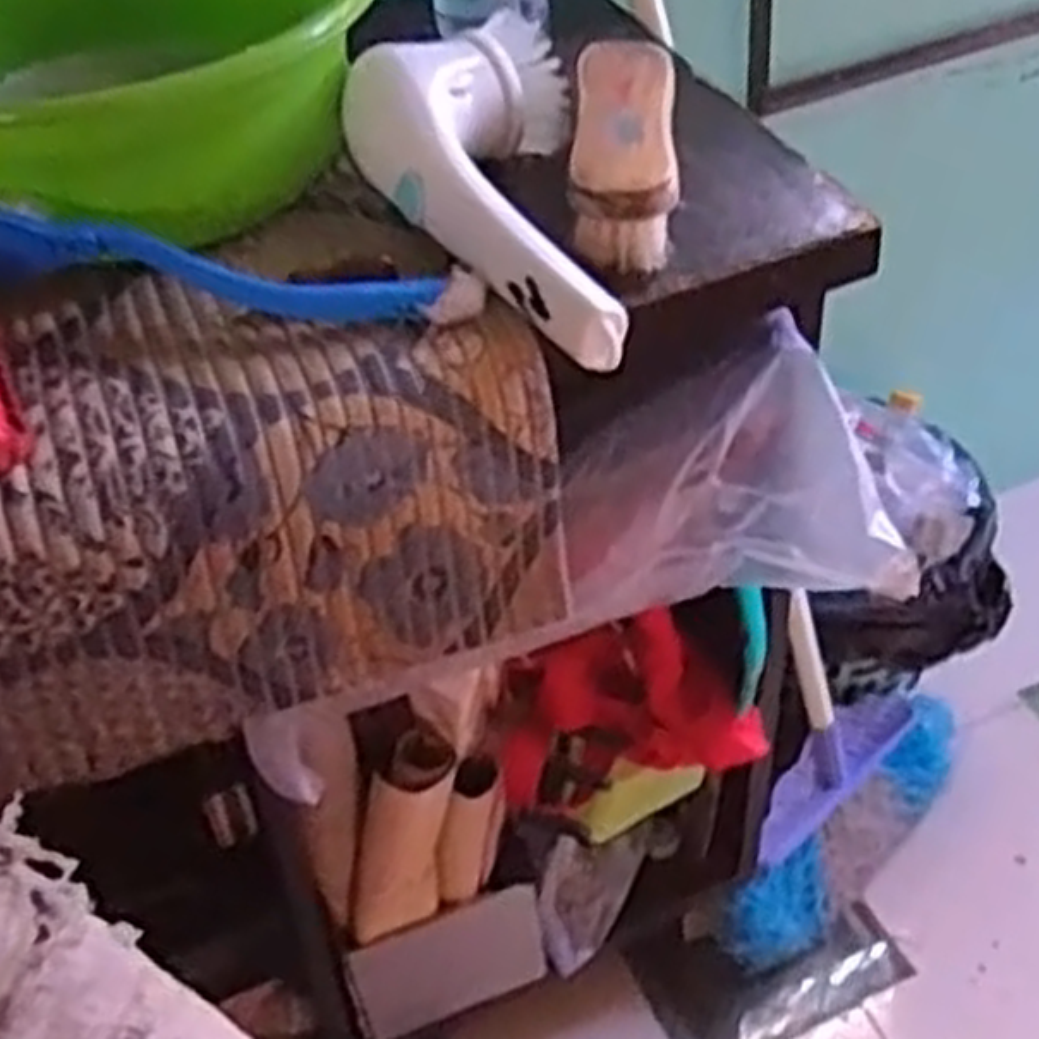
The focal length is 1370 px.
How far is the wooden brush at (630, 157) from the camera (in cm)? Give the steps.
Edges: (624, 40), (624, 274)
Actual span across the line of sight ~ 11.4 cm
Span in pixels = 274 - 40 = 234 px
Depth = focal length * actual span / span in pixels = 1370 * 11.4 / 234 = 66.7 cm
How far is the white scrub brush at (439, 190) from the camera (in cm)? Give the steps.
Edges: (503, 10), (598, 372)
Actual span across the line of sight ~ 17.6 cm
Span in pixels = sqrt((598 - 503)**2 + (372 - 10)**2) = 374 px
Depth = focal length * actual span / span in pixels = 1370 * 17.6 / 374 = 64.5 cm
